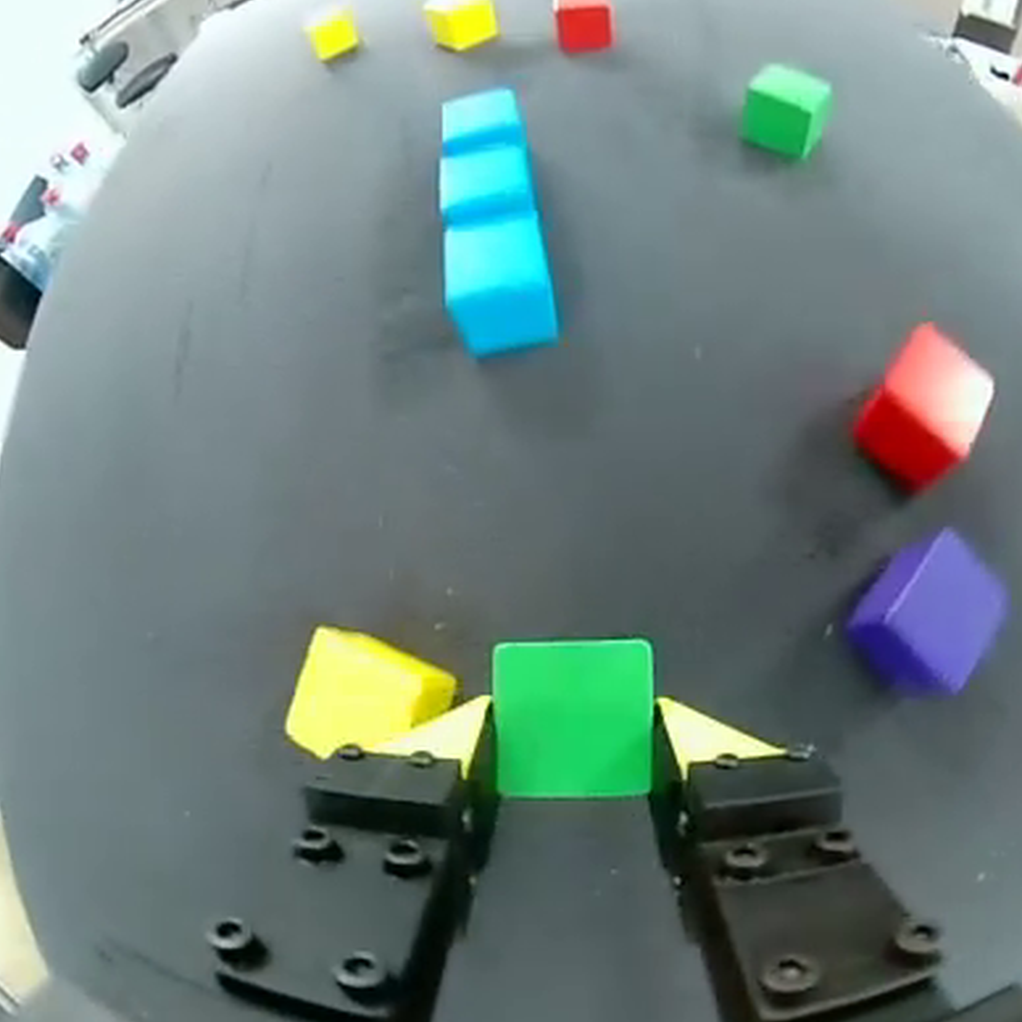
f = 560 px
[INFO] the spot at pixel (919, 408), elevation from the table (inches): 1.2
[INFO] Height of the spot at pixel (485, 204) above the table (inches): 1.1
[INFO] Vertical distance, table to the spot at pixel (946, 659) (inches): 1.2
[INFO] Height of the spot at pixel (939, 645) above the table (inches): 1.2
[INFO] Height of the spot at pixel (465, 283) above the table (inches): 1.2
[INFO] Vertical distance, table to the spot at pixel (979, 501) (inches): 0.0
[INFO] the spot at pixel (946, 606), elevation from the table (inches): 1.2
